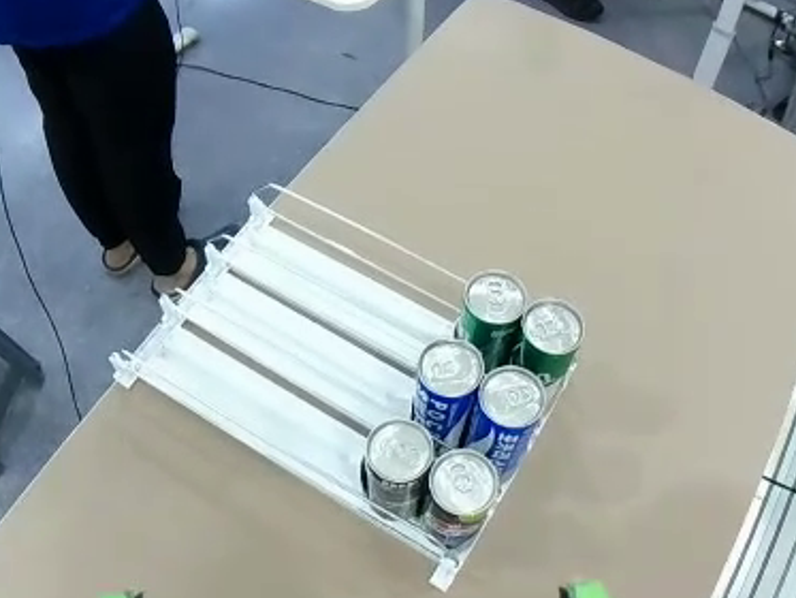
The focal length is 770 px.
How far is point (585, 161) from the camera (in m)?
0.86
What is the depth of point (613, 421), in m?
0.72
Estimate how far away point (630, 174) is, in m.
0.86
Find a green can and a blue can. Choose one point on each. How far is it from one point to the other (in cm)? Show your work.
Green can: pixel (496, 297), depth: about 61.6 cm
Blue can: pixel (449, 366), depth: about 58.9 cm
Difference in the image plane: about 7.0 cm
Depth difference = 61.6 - 58.9 = 2.7 cm
Distance = sqrt(difference in the image plane^2 + depth difference^2) = sqrt(7.0^2 + 2.7^2) = 7.5 cm
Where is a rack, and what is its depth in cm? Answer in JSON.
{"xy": [293, 344], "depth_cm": 75.2}
